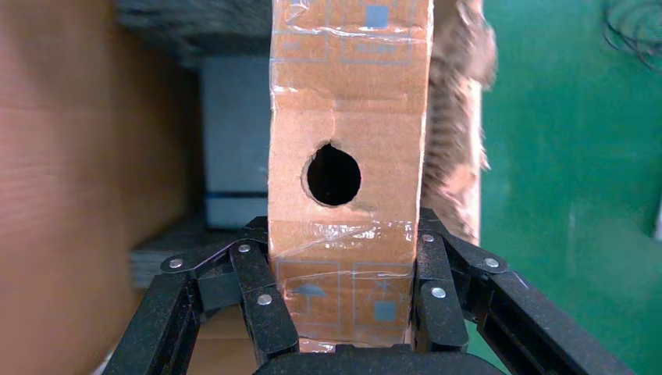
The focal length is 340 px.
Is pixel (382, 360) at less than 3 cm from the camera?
Nope
